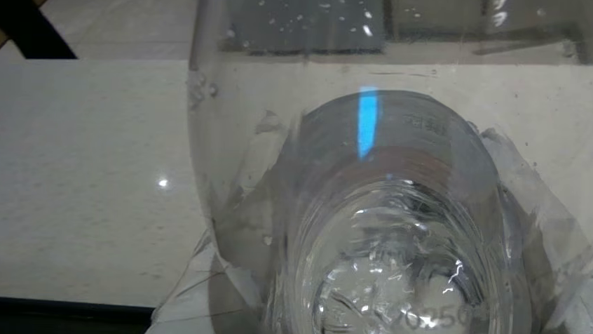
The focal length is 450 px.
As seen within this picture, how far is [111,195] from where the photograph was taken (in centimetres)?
39.3

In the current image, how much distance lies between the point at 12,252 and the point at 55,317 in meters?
0.084

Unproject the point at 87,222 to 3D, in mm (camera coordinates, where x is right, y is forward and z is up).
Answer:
(-165, 380, -44)

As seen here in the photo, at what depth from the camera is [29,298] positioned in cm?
33.1

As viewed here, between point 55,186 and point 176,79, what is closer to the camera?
point 55,186

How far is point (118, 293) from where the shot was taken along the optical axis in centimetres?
32.9

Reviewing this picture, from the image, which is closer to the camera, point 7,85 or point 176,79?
point 176,79

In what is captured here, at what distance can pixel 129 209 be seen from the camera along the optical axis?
37.8cm

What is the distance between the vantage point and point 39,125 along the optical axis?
477 mm

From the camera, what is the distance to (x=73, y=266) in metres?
0.352

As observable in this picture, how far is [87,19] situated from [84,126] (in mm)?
2358

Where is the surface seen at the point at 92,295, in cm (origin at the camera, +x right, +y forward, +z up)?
(-14.1, 33.2, -9.0)

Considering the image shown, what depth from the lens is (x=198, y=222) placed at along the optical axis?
13.99 inches

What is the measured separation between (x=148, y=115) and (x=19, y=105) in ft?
0.515

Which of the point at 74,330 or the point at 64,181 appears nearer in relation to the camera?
the point at 74,330

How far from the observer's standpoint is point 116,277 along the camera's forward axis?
339 millimetres

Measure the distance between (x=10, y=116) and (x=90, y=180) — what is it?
6.13 inches

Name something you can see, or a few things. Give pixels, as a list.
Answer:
- bottle (401, 132)
